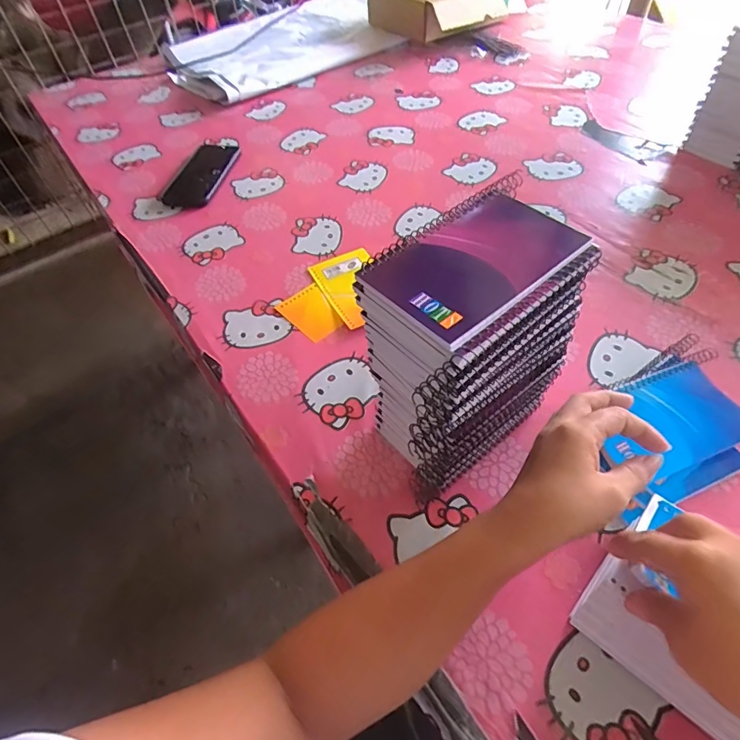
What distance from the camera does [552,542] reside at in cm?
28.0

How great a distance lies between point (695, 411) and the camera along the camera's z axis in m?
0.408

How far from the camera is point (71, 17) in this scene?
1070mm

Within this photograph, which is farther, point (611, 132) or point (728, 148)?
point (611, 132)

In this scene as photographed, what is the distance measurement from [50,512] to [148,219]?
1.240m

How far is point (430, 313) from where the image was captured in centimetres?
26.2

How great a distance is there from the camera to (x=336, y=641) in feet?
0.979

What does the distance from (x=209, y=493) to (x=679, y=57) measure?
156.1 cm

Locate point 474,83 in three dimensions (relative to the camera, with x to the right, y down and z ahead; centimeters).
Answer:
(20.5, -56.1, 90.7)

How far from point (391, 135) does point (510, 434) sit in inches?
23.66

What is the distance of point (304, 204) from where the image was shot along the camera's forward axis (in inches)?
26.97

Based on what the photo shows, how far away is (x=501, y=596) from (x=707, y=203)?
60.0 cm

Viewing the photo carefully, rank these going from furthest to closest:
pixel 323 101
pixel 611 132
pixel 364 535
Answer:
pixel 323 101 > pixel 611 132 > pixel 364 535

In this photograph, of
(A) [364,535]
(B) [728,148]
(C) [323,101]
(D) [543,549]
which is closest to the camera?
(D) [543,549]

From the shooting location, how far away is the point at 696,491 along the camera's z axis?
388 millimetres

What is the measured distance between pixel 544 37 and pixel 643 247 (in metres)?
0.768

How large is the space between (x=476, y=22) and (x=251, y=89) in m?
0.505

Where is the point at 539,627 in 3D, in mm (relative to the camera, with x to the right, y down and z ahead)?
(124, 189, 339)

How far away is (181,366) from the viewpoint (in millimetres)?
1557

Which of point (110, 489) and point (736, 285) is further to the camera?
point (110, 489)

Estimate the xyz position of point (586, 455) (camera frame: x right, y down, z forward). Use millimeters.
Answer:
(138, 54, 294)

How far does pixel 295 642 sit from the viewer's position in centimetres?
30.6

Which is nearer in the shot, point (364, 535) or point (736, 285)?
point (364, 535)
